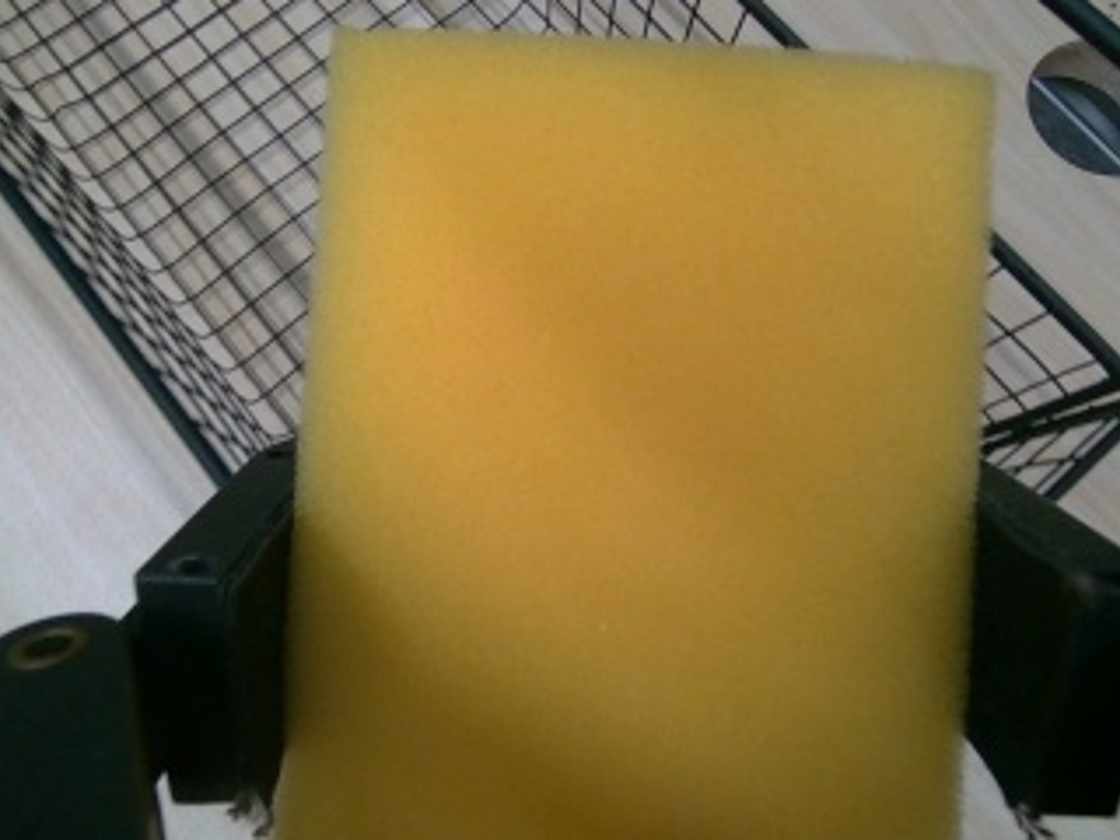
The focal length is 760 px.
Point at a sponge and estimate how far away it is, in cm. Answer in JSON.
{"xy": [635, 456], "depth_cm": 7.1}
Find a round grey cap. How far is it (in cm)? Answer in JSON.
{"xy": [1097, 106], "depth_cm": 26.6}
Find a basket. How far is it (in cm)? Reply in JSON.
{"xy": [110, 194], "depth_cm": 23.4}
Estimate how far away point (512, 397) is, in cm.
7.0
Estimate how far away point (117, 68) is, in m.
0.244
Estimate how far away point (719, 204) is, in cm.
6.9
